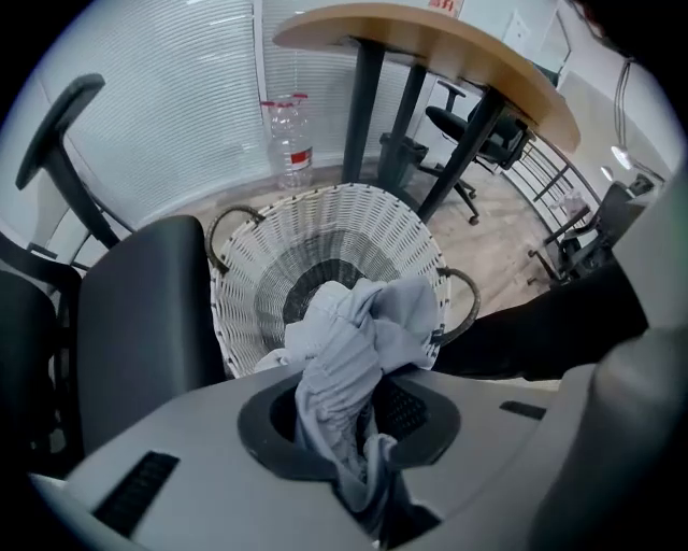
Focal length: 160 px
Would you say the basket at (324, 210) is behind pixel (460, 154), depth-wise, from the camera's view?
No
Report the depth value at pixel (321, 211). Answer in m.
About 0.359 m
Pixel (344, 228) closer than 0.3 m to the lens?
No
